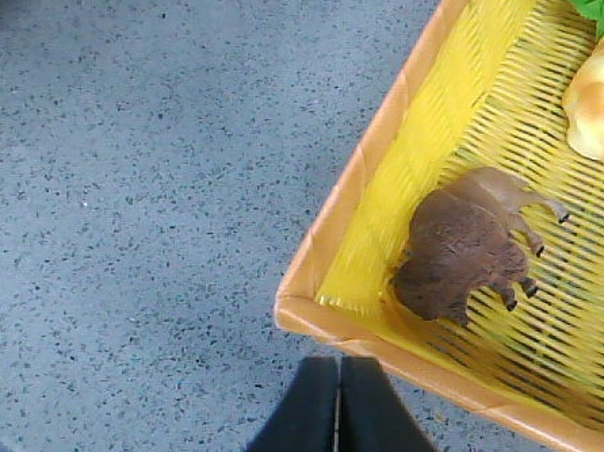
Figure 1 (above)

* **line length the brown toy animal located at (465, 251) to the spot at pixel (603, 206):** 10cm
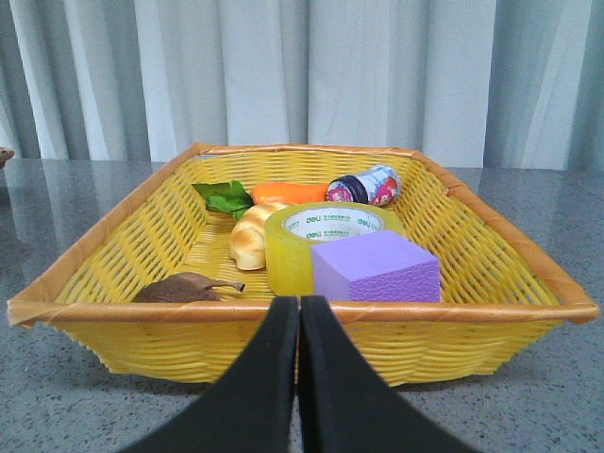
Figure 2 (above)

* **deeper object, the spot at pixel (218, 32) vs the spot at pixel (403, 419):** the spot at pixel (218, 32)
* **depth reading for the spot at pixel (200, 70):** 72cm
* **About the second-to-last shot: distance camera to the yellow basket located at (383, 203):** 28cm
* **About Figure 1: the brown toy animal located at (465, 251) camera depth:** 28cm
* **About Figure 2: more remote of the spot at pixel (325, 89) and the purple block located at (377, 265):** the spot at pixel (325, 89)
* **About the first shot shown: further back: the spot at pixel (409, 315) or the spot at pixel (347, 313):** the spot at pixel (409, 315)
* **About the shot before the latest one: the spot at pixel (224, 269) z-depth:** 33cm
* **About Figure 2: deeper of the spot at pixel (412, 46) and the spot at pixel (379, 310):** the spot at pixel (412, 46)
